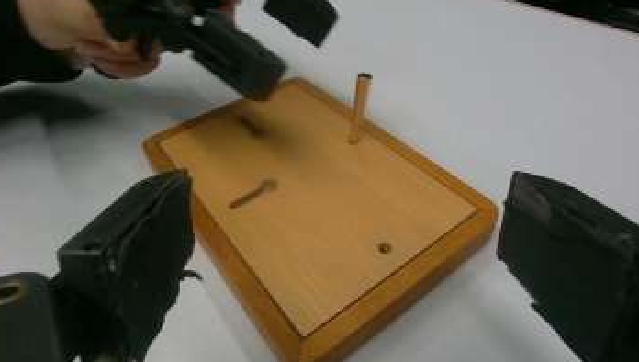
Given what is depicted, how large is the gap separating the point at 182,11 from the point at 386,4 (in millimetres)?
333

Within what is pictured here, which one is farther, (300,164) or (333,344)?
(300,164)

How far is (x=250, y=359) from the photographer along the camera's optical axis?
16.6 cm

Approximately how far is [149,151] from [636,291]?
0.230 meters

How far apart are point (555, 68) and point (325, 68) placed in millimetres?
183

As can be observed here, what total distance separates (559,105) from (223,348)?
0.885 ft

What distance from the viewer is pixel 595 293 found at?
70 millimetres

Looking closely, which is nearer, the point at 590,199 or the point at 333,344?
the point at 590,199

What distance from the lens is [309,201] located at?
0.199 meters

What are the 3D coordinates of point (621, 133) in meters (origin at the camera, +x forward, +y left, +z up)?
(0.259, -0.193, 0.031)

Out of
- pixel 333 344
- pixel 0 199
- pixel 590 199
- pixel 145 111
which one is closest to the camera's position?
pixel 590 199

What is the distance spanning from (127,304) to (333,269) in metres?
0.112

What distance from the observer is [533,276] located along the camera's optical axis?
85mm

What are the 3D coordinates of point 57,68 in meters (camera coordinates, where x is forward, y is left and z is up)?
(0.262, 0.178, 0.076)

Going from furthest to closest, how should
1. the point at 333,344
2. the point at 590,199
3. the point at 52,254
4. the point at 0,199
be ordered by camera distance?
1. the point at 0,199
2. the point at 52,254
3. the point at 333,344
4. the point at 590,199

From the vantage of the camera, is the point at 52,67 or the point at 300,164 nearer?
the point at 300,164

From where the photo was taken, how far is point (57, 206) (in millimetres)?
234

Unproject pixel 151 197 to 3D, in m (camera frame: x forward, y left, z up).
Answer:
(0.077, 0.033, -0.003)

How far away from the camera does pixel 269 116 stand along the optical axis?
0.255m

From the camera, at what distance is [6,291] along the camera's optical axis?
6.0 cm

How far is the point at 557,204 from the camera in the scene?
0.257 feet

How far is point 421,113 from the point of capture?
286 mm

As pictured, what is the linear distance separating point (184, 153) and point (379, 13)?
288mm
